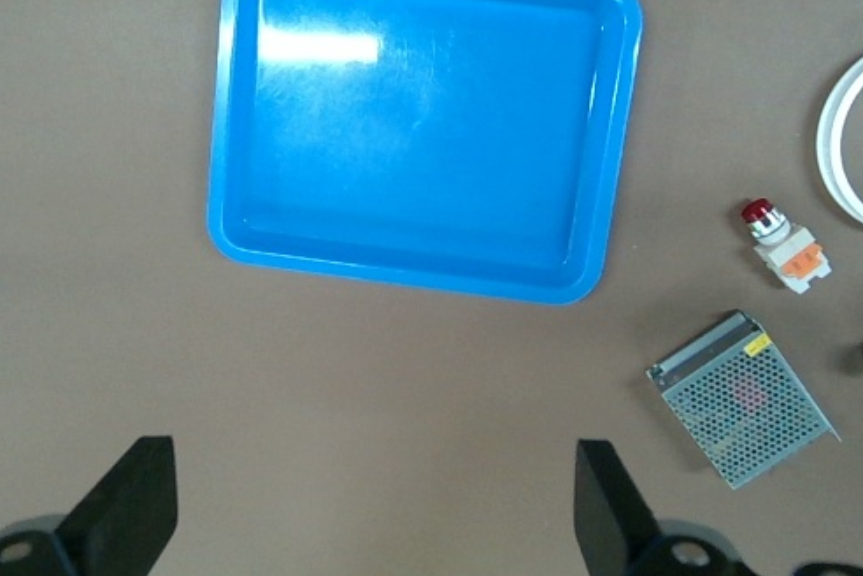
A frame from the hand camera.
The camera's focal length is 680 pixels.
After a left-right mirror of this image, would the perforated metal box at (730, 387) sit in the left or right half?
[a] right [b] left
[b]
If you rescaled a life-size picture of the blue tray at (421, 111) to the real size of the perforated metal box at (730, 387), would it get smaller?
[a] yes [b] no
[a]
